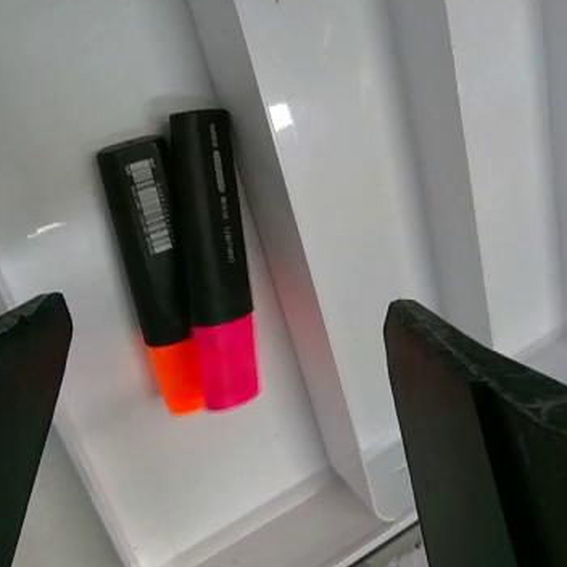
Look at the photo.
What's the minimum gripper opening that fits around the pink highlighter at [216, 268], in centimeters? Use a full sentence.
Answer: To fit around the pink highlighter at [216, 268], the fingers should spread 2.3 centimeters.
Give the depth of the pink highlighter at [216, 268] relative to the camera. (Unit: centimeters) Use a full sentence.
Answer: The pink highlighter at [216, 268] has a depth from the camera of 22.5 centimeters.
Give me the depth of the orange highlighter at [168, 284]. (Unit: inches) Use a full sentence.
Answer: Seen from the camera, the orange highlighter at [168, 284] lies at a depth of 8.9 inches.
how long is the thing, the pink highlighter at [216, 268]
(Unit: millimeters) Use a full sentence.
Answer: The maximum extent of the pink highlighter at [216, 268] is roughly 111 millimeters.
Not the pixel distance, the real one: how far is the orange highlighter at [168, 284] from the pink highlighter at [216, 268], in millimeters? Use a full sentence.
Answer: The direct distance between the orange highlighter at [168, 284] and the pink highlighter at [216, 268] works out to 18 millimeters.
